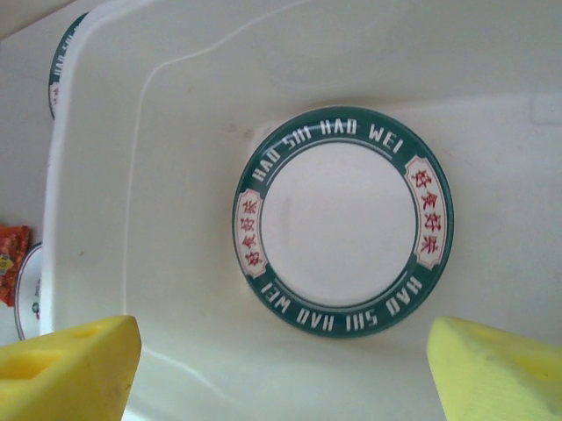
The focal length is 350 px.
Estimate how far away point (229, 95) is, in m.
0.28
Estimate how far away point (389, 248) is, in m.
0.27
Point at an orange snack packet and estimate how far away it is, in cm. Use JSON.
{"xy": [14, 237], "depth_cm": 55.5}
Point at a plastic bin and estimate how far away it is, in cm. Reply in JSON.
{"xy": [176, 87], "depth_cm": 25.7}
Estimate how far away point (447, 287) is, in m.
0.26
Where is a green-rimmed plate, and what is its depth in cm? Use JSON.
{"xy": [342, 212], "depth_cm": 28.8}
